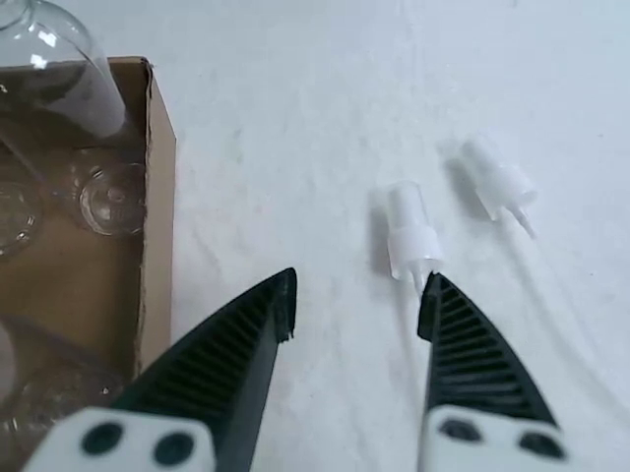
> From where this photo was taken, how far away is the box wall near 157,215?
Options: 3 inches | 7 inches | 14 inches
7 inches
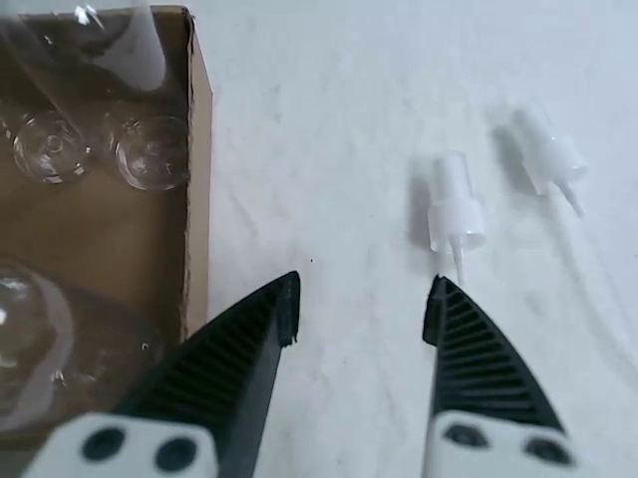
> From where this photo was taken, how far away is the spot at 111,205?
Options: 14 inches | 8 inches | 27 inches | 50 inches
8 inches
